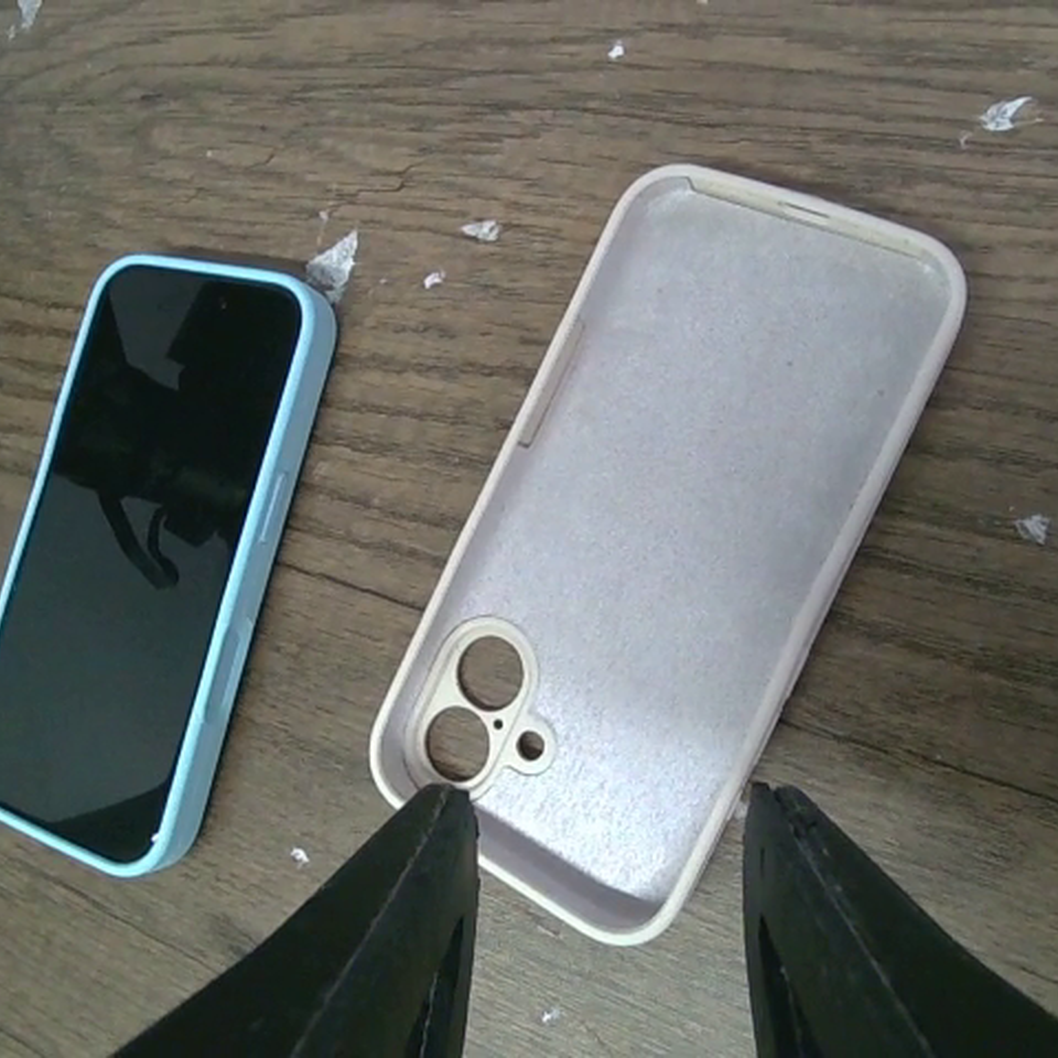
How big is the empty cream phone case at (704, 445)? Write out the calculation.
Actual size: about 15.5 cm
Endpoints: (501, 879), (819, 201)
Apparent size = sqrt((819 - 501)^2 + (879 - 201)^2) = 749 px
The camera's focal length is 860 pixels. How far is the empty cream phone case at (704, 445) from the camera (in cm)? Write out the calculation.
Depth = focal length * actual size / apparent size = 860 * 15.5 / 749 = 17.8 cm
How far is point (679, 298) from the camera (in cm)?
19.0
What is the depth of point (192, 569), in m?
0.208
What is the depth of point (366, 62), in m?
0.230
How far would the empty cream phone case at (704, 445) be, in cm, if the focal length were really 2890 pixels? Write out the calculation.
Depth = focal length * actual size / apparent size = 2890 * 15.5 / 749 = 59.8 cm
